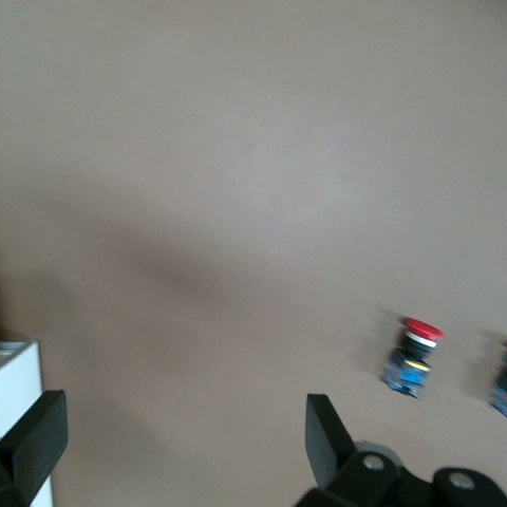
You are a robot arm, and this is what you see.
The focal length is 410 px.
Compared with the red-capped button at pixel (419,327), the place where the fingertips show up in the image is lower.
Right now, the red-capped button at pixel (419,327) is 35.8 centimetres from the gripper tips.
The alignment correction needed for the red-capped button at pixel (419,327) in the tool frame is 23.2 centimetres to the right and 5.0 centimetres down.
